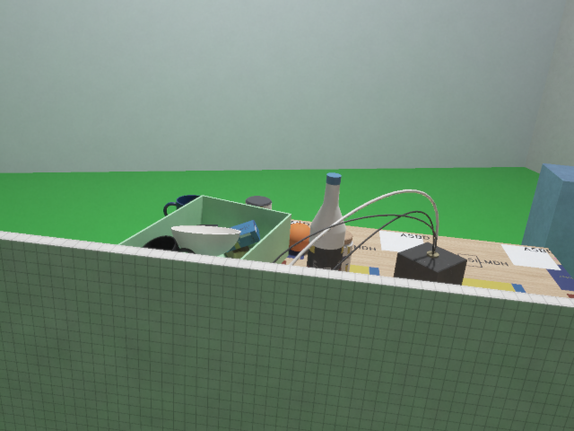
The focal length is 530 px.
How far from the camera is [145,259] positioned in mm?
619

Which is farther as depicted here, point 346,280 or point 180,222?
point 180,222

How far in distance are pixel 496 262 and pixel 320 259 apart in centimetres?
61.4

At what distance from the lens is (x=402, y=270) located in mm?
1218

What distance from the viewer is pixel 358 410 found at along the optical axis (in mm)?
664

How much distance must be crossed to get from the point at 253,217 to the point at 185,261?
790 mm

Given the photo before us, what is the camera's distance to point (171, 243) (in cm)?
120.1

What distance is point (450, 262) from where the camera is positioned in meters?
1.19

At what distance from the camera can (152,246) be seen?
3.934ft

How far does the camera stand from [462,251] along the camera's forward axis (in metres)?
1.51

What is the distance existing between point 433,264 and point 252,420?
62.9cm

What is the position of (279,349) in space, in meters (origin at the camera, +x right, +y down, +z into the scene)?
(-0.009, 0.163, 0.644)

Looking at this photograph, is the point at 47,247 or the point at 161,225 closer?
the point at 47,247

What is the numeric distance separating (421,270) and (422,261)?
0.02 metres

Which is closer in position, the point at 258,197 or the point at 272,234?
the point at 272,234

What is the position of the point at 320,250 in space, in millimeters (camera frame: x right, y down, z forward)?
(71, 72, 1114)

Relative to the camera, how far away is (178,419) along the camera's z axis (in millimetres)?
702

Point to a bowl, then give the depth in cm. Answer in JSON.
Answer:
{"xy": [205, 240], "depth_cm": 113.8}
